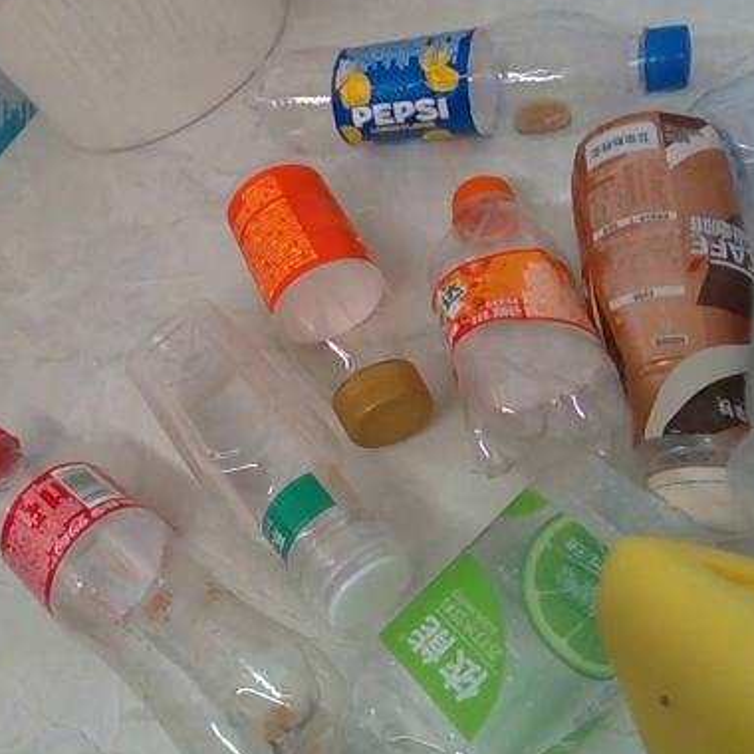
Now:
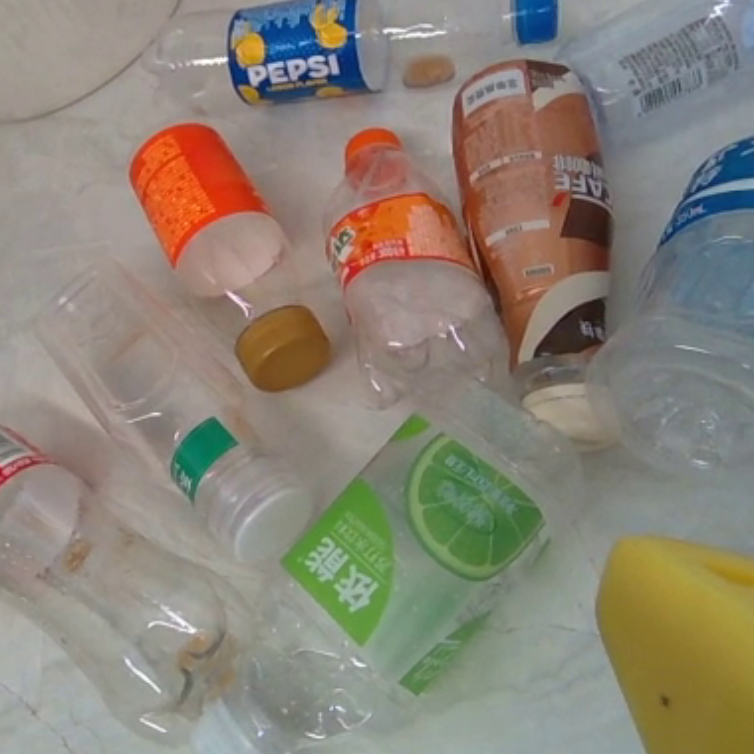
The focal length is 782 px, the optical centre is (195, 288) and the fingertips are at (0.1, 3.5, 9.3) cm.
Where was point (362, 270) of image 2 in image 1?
[473, 329]
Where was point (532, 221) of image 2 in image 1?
[665, 286]
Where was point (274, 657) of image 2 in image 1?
[371, 741]
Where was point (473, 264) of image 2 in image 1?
[594, 328]
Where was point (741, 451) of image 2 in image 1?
out of view
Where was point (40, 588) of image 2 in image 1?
[123, 636]
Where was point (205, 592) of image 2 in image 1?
[295, 658]
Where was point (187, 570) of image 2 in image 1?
[277, 633]
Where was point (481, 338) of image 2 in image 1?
[602, 409]
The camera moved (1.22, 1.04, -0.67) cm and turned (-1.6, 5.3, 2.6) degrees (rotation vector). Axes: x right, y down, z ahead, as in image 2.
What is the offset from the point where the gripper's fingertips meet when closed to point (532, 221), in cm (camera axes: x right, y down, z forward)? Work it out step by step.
Same point in image 1: (665, 286)
Lens distortion: small
With the camera's turn undone = (665, 286) rotated by (1.6, -5.3, -2.6) degrees = (571, 246)
Parallax in x = 571 - 532 = 39 px
Pixels from centre = 571 - 195 = 376 px
Depth = (focal length × move right - pixels from centre × move ahead) / parallax = (782 × 1.22 - 376 × (-0.67)) / 39 = (954.04 - (-251.92)) / 39 = 1205.96 / 39 = 30.9 cm
Right of the camera = (x - centre x) × depth / focal length = (532 - 195) × 30.9 / 782 = 13.3 cm
Down from the camera = (y - centre y) × depth / focal length = (221 - 288) × 30.9 / 782 = -2.6 cm
Offset = (right, down, depth) - fingertips = (13.3, -2.6, 30.9) - (0.1, 3.5, 9.3) = (13.2, -6.1, 21.6) cm
Would the fingertips close on that exact spot? no
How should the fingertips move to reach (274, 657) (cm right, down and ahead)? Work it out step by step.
Same point in image 1: (371, 741)
Lens distortion: small
With the camera's turn undone = (371, 741) rotated by (1.6, -5.3, -2.6) degrees = (313, 698)
Parallax in y = 698 - 657 = 41 px
Pixels from centre = 698 - 288 = 410 px
Depth = (focal length × move down - pixels from centre × move ahead) / parallax = (782 × 1.04 - 410 × (-0.67)) / 41 = (813.28 - (-274.7)) / 41 = 1087.98 / 41 = 26.5 cm
Right of the camera = (x - centre x) × depth / focal length = (274 - 195) × 26.5 / 782 = 2.7 cm
Down from the camera = (y - centre y) × depth / focal length = (657 - 288) × 26.5 / 782 = 12.5 cm
Offset = (right, down, depth) - fingertips = (2.7, 12.5, 26.5) - (0.1, 3.5, 9.3) = (2.6, 9.0, 17.2) cm
Would the fingertips close on that exact spot? no
